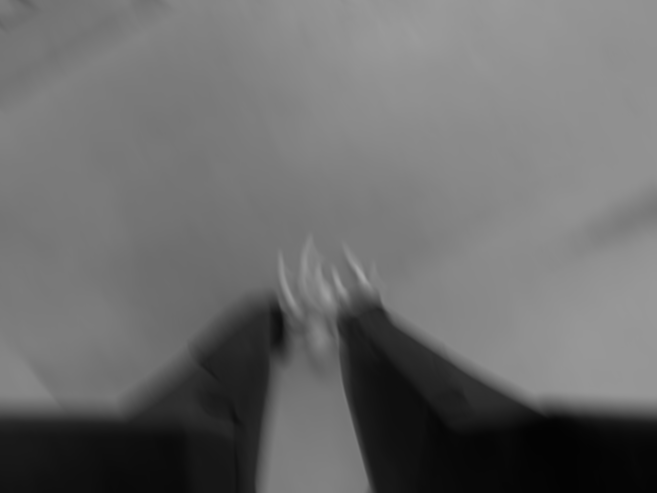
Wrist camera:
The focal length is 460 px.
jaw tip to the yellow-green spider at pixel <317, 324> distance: 0.4 inches
